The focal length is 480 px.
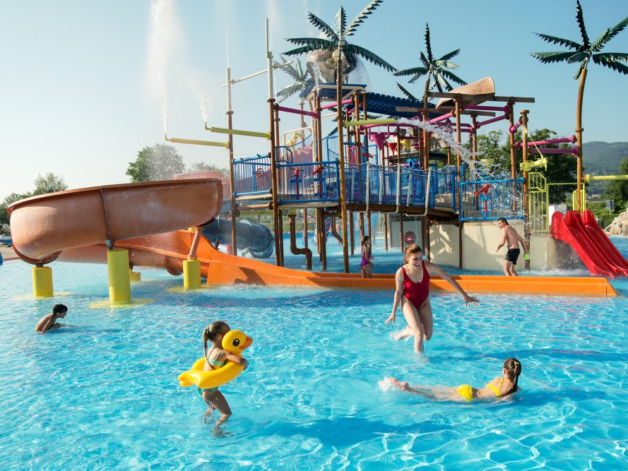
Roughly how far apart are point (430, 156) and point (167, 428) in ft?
72.2

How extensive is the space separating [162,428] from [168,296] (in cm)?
732

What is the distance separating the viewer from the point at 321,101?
1753 centimetres

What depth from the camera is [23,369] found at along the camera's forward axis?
19.5ft

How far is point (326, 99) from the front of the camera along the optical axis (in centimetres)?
1618

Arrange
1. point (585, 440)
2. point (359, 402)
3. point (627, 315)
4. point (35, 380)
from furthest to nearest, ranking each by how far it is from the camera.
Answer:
point (627, 315) > point (35, 380) > point (359, 402) > point (585, 440)

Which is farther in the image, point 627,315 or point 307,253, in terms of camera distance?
point 307,253

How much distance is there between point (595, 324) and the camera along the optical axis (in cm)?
702

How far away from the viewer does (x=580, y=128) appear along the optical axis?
53.3 ft

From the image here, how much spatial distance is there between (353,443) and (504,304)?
594cm

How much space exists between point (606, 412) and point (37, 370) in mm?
6174

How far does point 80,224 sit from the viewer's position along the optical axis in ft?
32.3

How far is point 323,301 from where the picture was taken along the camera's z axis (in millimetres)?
9811

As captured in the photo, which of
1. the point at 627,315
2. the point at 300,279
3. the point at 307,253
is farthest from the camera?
the point at 307,253

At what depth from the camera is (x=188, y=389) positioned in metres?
5.10

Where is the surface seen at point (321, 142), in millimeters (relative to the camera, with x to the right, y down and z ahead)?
(214, -2747, 14171)

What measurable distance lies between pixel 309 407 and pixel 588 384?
2826 mm

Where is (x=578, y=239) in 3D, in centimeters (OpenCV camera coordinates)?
(714, 9, 1272)

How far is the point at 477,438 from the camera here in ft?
12.2

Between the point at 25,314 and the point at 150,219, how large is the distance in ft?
9.82

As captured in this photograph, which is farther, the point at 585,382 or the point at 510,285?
the point at 510,285

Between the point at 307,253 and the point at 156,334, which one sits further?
the point at 307,253

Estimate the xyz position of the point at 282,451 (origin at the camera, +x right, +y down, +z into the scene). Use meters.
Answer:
(-0.24, 1.67, 3.69)
